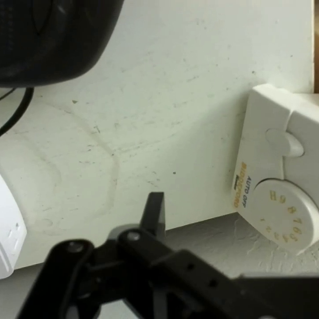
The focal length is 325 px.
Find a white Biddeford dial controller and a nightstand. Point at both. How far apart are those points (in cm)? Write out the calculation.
White Biddeford dial controller: pixel (298, 168), depth ≈ 20.2 cm
Nightstand: pixel (172, 110), depth ≈ 22.1 cm
Gap across the image ≈ 8.8 cm
Depth gap = 22.1 − 20.2 = 1.9 cm
Straight-line distance = √(gap across the image² + depth gap²) = √(8.8² + 1.9²) = 9.0 cm
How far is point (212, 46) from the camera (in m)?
0.196
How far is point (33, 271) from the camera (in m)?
0.340
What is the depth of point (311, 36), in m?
0.200
